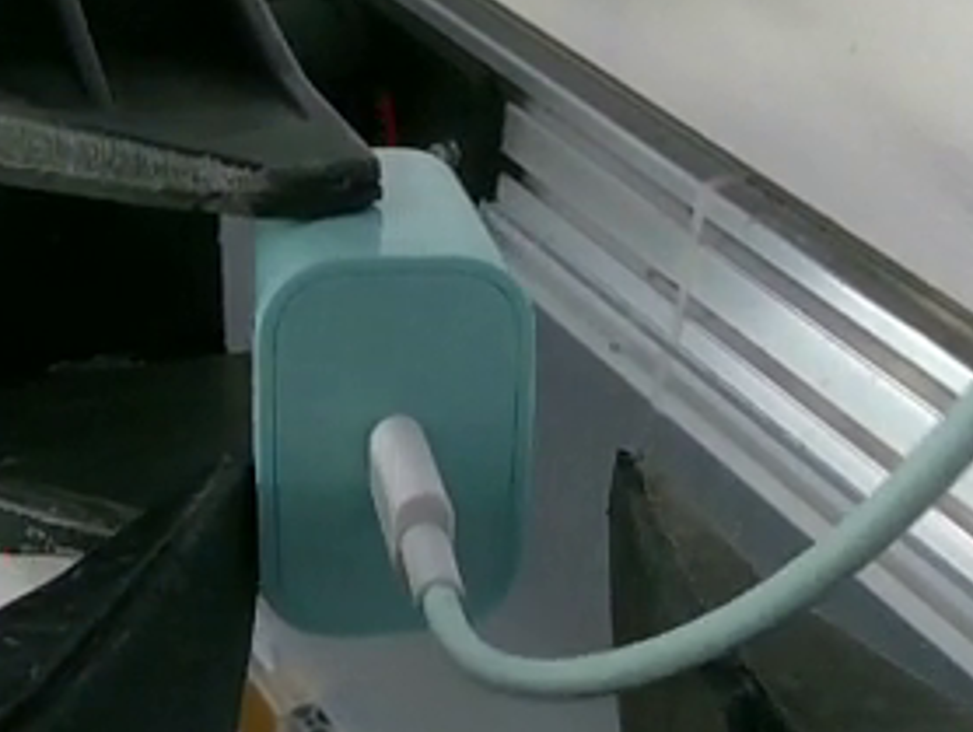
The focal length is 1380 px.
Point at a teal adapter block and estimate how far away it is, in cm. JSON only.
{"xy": [393, 313], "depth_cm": 13.2}
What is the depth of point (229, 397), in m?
0.199
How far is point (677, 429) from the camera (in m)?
0.481
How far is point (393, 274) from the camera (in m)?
0.131
